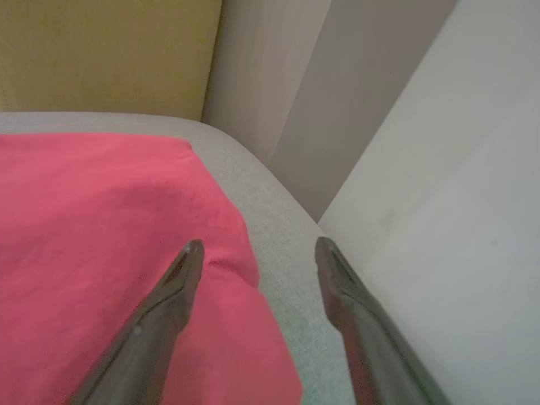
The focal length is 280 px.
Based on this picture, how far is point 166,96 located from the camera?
17.00 inches

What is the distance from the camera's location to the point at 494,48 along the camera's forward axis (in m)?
0.392

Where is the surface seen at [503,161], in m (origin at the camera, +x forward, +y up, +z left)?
(0.386, 0.055, -0.315)

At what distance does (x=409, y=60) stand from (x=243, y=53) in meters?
0.247

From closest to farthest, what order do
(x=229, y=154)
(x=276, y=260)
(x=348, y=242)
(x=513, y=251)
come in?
(x=276, y=260), (x=229, y=154), (x=513, y=251), (x=348, y=242)

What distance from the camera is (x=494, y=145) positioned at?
0.397 m

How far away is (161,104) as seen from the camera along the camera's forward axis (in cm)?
43.4

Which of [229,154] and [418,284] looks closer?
[229,154]

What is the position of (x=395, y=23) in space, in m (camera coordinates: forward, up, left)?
(0.369, 0.224, -0.158)

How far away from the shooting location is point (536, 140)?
360 mm

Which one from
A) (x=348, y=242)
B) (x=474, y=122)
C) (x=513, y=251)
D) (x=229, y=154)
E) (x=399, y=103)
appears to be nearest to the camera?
(x=229, y=154)

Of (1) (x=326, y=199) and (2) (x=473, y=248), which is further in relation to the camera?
(1) (x=326, y=199)

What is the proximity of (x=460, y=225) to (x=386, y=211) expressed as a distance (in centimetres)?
11.6

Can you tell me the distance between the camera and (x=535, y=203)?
13.81 inches

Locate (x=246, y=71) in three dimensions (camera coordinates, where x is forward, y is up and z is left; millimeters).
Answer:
(419, 191, 36)

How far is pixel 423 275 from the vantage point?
45.9cm

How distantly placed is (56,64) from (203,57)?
0.638 feet

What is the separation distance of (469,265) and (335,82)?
1.068 feet

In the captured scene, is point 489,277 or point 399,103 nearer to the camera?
point 489,277

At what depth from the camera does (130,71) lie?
1.237 feet

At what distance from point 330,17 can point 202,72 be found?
219mm

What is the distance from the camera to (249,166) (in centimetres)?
31.2

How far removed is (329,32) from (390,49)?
12.3 centimetres
